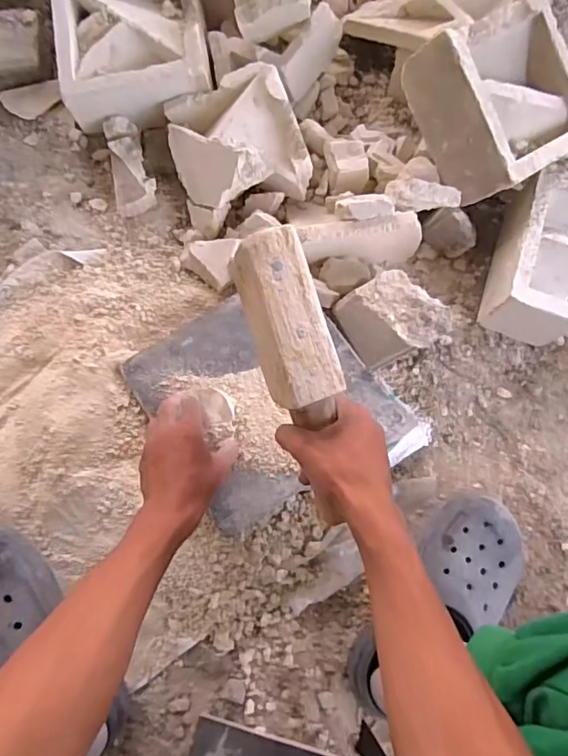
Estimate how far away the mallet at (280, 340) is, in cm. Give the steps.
Edge pixels: (255, 232), (320, 429)
Real span: about 17.1 cm
Apparent span = sqrt((320 - 255)^2 + (429 - 232)^2) = 207 px
Focal length: about 540 px
Depth = focal length * real span / apparent span = 540 * 17.1 / 207 = 44.6 cm
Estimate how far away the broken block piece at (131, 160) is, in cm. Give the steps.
Edge pixels: (120, 116), (138, 215)
Real span: about 14.5 cm
Apparent span = sqrt((138 - 120)^2 + (215 - 116)^2) = 101 px
Depth = focal length * real span / apparent span = 540 * 14.5 / 101 = 77.5 cm
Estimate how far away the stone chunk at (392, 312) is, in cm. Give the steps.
Edge pixels: (356, 353), (439, 300)
Real span: about 12.6 cm
Apparent span = sqrt((439 - 356)^2 + (353 - 300)^2) = 98 px
Depth = focal length * real span / apparent span = 540 * 12.6 / 98 = 69.4 cm
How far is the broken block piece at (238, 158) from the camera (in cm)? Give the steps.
Edge pixels: (246, 66), (300, 201)
Real span: about 20.0 cm
Apparent span = sqrt((300 - 246)^2 + (201 - 66)^2) = 145 px
Depth = focal length * real span / apparent span = 540 * 20.0 / 145 = 74.5 cm
